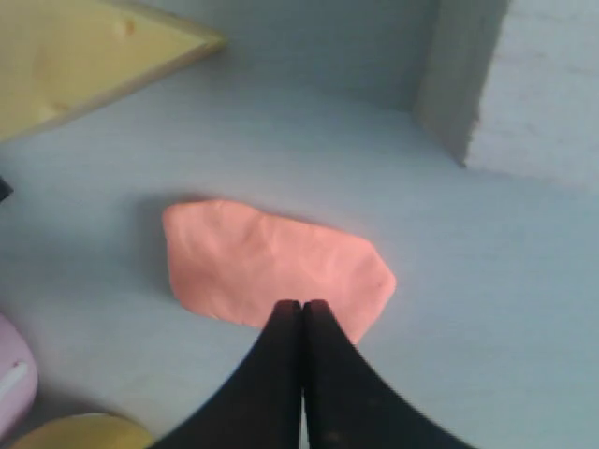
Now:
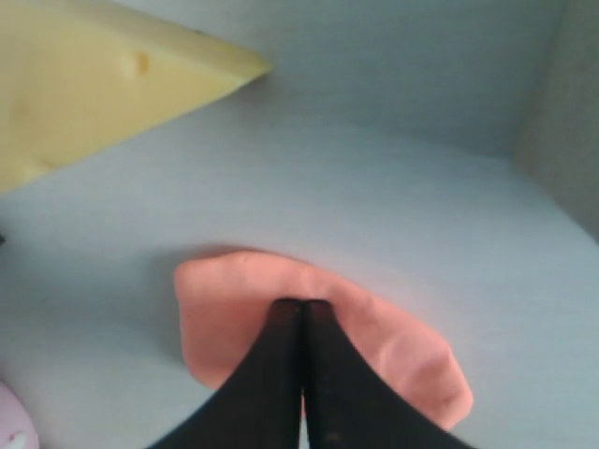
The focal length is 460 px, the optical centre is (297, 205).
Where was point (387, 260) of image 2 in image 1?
[325, 200]
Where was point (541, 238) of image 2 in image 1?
[420, 181]
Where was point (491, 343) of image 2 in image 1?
[397, 259]
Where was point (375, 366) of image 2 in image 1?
[321, 277]
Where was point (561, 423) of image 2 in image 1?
[451, 320]
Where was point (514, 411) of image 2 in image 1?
[418, 311]
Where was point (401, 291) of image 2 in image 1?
[335, 222]
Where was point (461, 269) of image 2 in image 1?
[373, 205]
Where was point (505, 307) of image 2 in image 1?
[404, 231]
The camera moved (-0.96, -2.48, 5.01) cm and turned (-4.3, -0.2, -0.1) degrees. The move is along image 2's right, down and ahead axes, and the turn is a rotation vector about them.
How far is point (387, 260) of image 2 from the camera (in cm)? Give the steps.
Same point in image 1: (325, 200)
Lens distortion: small
Corrected for the turn = (325, 200) rotated by (4.3, 0.2, 0.1) degrees = (327, 165)
Parallax in y = 165 − 260 = -95 px
Pixels from centre = 165 − 205 = -40 px
Depth = (focal length × move down − pixels from centre × move ahead) / parallax = (460 × (-2.48) − (-40) × 5.01) / (-95) = (-1140.8 − (-200.4)) / (-95) = -940.4 / (-95) = 9.9 cm
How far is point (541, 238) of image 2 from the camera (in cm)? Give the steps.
Same point in image 1: (420, 181)
Lens distortion: small
Corrected for the turn = (420, 181) rotated by (4.3, 0.2, 0.1) degrees = (423, 146)
Parallax in x = 423 − 541 = -118 px
Pixels from centre = 423 − 297 = 126 px
Depth = (focal length × move right − pixels from centre × move ahead) / parallax = (460 × (-0.96) − 126 × 5.01) / (-118) = (-441.6 − 631.26) / (-118) = -1072.86 / (-118) = 9.1 cm
